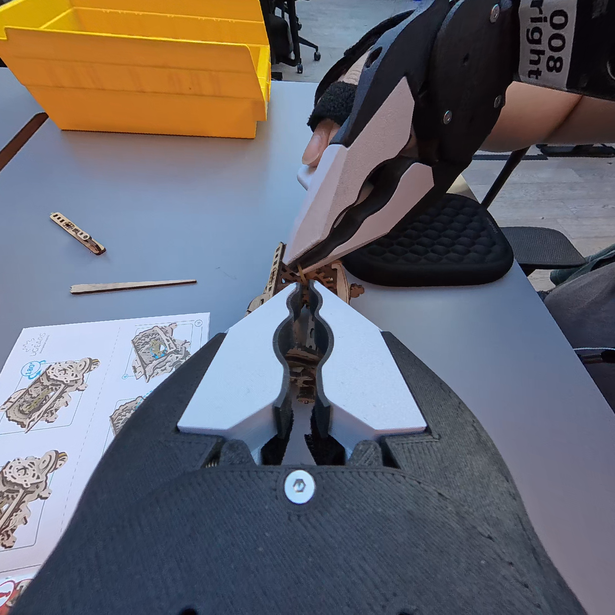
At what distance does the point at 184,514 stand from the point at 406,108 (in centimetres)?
17.2

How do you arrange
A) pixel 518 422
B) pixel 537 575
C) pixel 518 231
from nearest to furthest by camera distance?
pixel 537 575 < pixel 518 422 < pixel 518 231

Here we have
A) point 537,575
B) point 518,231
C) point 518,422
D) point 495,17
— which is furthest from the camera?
point 518,231

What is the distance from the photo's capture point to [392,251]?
251 mm

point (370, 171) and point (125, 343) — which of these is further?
point (125, 343)

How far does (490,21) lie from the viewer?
12.2 centimetres

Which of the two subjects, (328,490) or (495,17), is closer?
(328,490)

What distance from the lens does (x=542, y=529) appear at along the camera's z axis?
0.161 meters

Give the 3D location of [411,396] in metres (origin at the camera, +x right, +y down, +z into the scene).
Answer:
(0.029, 0.025, 0.072)

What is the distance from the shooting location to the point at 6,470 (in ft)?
0.508

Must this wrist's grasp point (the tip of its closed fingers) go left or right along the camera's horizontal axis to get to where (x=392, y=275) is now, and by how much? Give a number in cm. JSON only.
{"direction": "right", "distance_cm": 8.0}

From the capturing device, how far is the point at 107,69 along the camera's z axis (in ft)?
0.965

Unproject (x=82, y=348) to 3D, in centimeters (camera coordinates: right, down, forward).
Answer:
(-17.5, 3.2, 20.0)

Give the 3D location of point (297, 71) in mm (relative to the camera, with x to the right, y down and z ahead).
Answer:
(-94, -2187, 2392)

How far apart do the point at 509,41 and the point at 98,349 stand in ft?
1.057

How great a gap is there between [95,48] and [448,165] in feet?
1.266

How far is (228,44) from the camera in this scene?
277 millimetres

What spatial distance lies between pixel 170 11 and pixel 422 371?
61.5 centimetres

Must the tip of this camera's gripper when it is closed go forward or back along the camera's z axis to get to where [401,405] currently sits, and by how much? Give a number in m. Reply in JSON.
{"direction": "back", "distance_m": 0.083}

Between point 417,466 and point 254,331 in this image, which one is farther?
point 254,331

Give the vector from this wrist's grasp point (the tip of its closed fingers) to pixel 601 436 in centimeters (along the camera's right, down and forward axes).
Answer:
(21.9, 11.0, 3.9)

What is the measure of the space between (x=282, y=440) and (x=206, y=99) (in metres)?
0.398

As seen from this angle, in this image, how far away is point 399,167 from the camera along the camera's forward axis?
14.7 cm

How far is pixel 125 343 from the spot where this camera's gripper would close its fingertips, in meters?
0.158

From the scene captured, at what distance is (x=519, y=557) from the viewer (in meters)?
0.044

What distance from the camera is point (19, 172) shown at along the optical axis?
0.993ft

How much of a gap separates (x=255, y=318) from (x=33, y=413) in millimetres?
189
